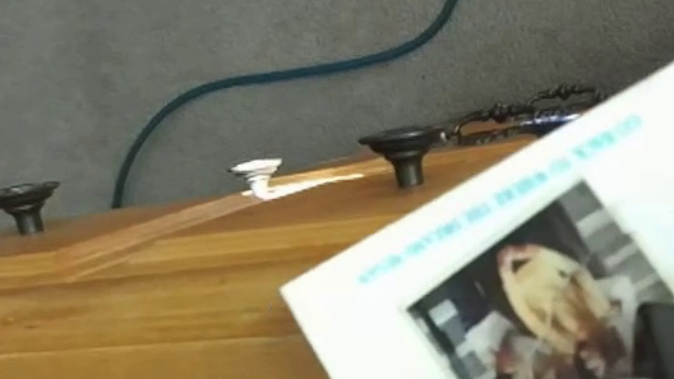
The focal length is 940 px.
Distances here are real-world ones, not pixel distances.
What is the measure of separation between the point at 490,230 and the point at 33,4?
1.225 m

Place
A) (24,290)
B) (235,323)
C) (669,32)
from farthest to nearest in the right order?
(669,32) > (24,290) > (235,323)

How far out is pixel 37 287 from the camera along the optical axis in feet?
0.962

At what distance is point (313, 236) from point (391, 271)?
0.311 feet

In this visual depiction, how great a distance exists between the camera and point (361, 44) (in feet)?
3.473

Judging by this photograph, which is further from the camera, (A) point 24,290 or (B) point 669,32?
(B) point 669,32

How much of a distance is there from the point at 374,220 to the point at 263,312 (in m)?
0.052

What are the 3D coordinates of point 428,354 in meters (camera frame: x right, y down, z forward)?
(0.018, 0.033, 0.184)

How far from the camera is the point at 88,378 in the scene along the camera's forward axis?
0.877 feet

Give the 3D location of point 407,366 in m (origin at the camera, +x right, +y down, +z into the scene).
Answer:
(0.014, 0.035, 0.185)

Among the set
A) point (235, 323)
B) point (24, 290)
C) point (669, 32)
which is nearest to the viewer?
point (235, 323)

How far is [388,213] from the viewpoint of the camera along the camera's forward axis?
0.910 ft

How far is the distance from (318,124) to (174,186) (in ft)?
0.782

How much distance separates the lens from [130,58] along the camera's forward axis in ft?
4.080

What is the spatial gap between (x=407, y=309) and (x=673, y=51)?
0.767 meters

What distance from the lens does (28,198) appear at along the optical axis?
424 millimetres

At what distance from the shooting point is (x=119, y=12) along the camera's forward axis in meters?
1.239

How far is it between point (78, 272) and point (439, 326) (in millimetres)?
175

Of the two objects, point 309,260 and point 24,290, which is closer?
point 309,260

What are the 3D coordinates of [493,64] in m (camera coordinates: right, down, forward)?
(0.164, -0.130, 0.976)

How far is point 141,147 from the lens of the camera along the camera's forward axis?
1262 mm

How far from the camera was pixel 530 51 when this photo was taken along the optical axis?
0.952m
